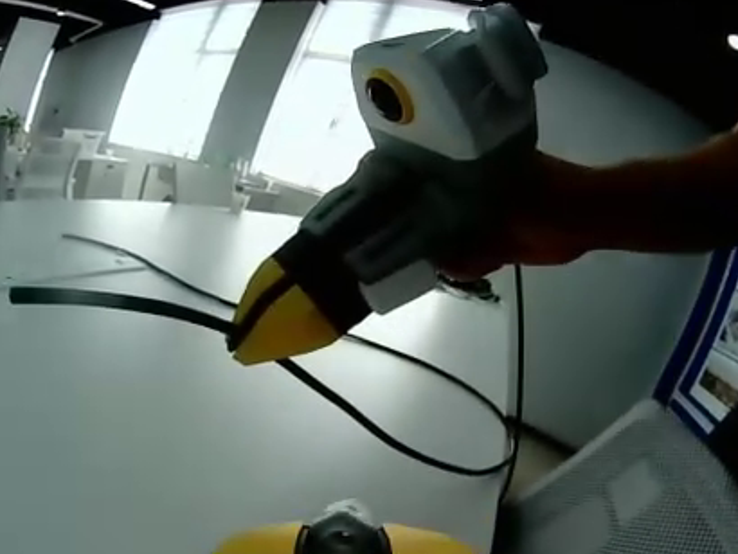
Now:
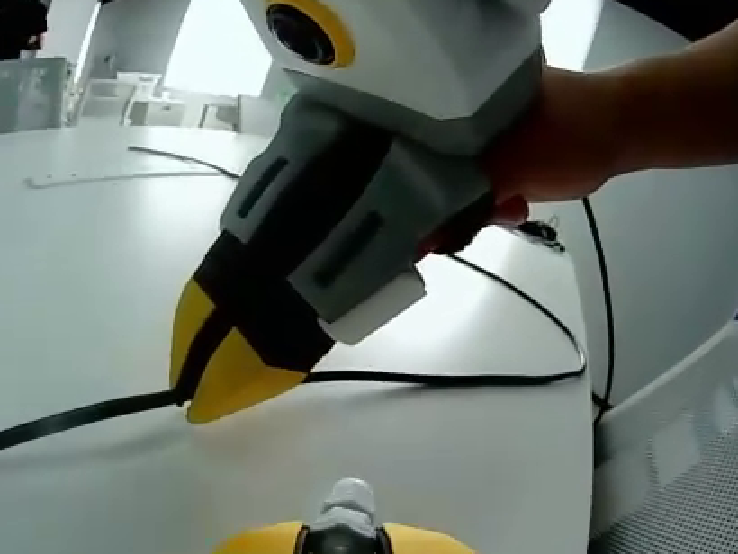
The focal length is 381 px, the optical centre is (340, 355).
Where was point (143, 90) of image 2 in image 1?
[87, 148]
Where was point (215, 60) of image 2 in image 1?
[158, 117]
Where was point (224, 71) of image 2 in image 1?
[165, 129]
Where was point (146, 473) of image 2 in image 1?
out of view
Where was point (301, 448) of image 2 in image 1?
out of view
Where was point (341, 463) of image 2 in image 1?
out of view
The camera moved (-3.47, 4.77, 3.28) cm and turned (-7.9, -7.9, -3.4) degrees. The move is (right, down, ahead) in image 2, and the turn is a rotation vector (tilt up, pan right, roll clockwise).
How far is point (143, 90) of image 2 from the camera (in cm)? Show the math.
In image 1: (87, 148)
Lens distortion: too large to triangulate
Estimated depth ≈ 250.2 cm
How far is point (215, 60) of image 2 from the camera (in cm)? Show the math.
In image 1: (158, 117)
Lens distortion: too large to triangulate
Estimated depth ≈ 308.4 cm
